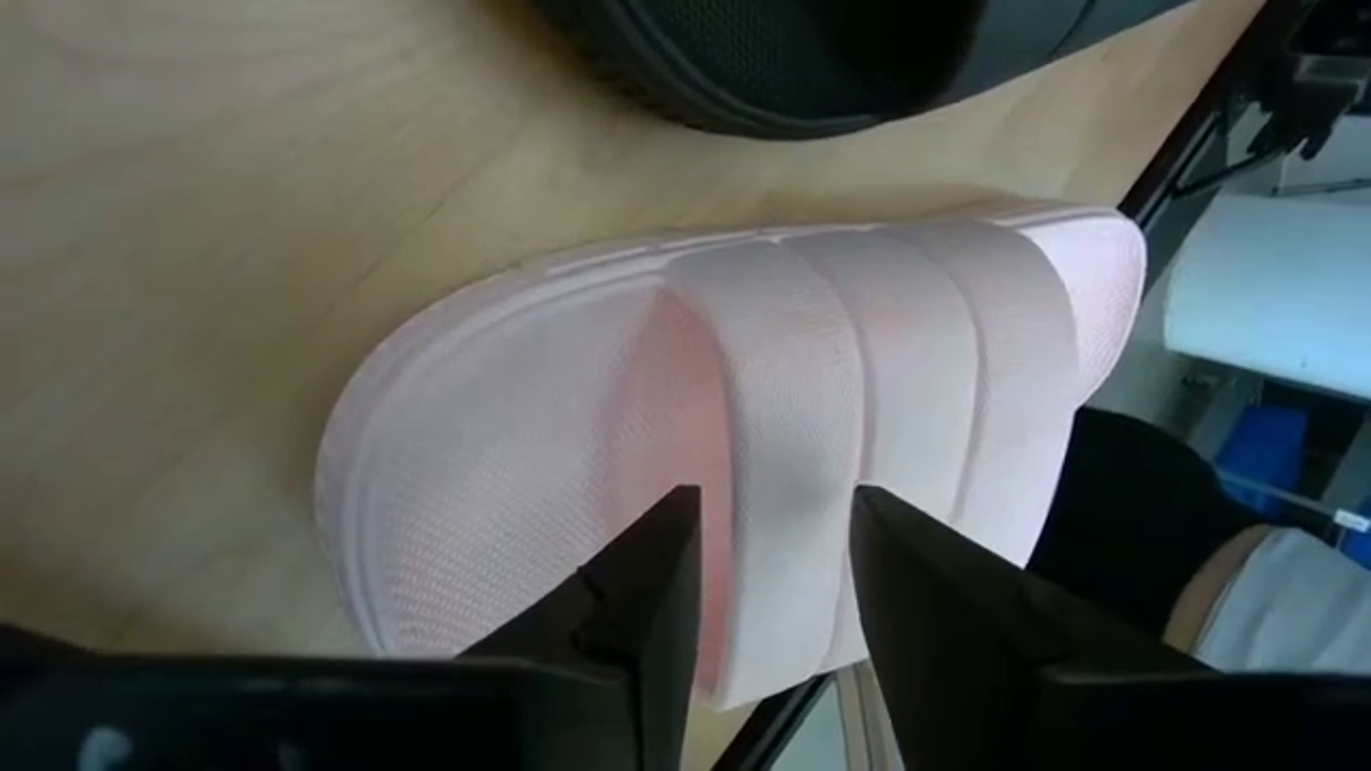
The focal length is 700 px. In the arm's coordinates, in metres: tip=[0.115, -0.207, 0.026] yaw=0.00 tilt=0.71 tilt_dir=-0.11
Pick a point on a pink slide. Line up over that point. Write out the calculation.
Pink slide: at (793, 363)
Going straight down, the gripper lands at: (743, 505)
Offset right in the picture ≈ 0.012 m
Offset up in the picture ≈ 0.021 m
Picture right, in the arm's axes = (cos(yaw), sin(yaw)) = (cos(0.00), sin(0.00)) = (1.000, 0.000)
Picture up, in the arm's axes = (-sin(yaw), cos(yaw)) = (0.000, 1.000)
Move = offset right · picture right + offset up · picture up = 0.012 · (1.000, 0.000) + 0.021 · (0.000, 1.000) = (0.012, 0.021) m
New position = tip + move = (0.115, -0.207) + (0.012, 0.021) = (0.127, -0.186) m
Distance to move = √(0.012² + 0.021²) = 0.024 m
Lined up already (within 0.02 m)? 0.024 ≥ 0.02, so no
